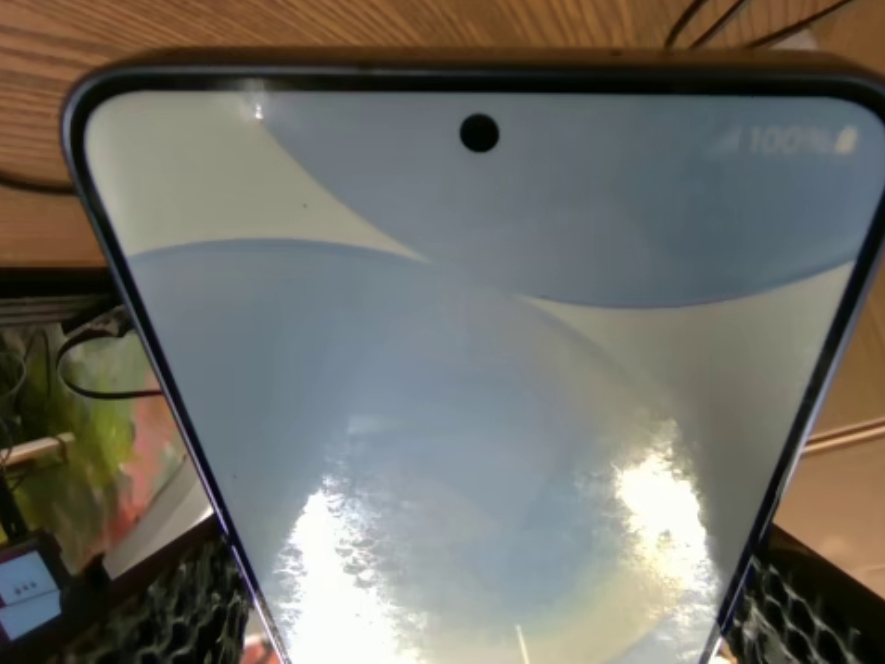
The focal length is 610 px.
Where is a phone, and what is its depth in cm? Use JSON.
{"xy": [494, 268], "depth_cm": 6.1}
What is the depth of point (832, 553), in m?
0.860
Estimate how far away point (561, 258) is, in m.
0.061
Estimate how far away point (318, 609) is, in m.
0.095
